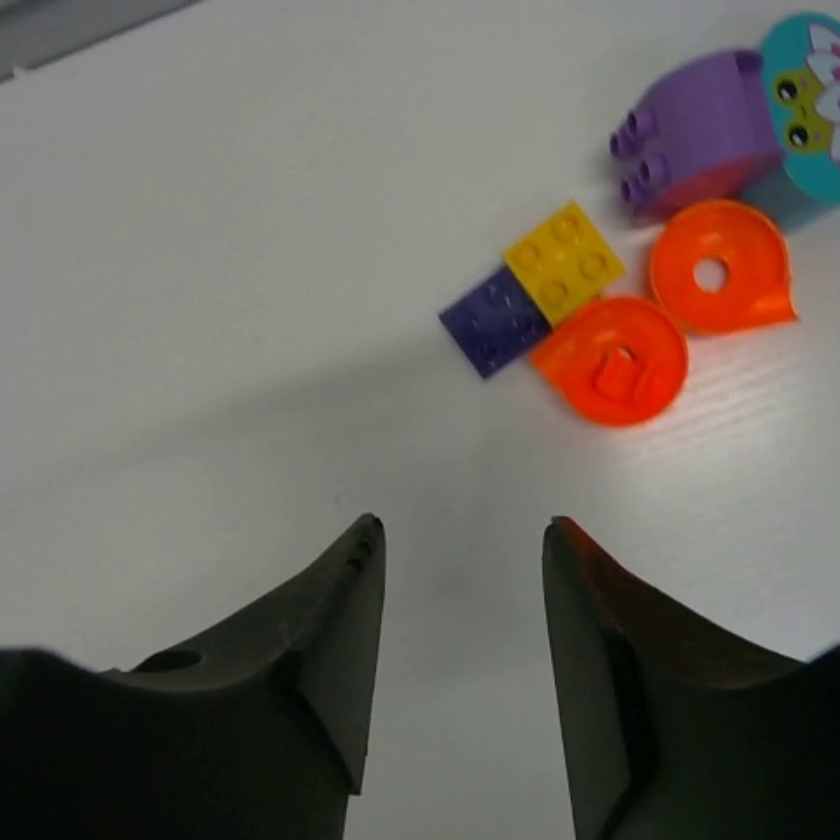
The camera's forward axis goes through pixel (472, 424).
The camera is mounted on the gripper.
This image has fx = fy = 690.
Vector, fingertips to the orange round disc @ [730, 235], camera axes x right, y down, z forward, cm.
(9.3, -9.0, 9.4)
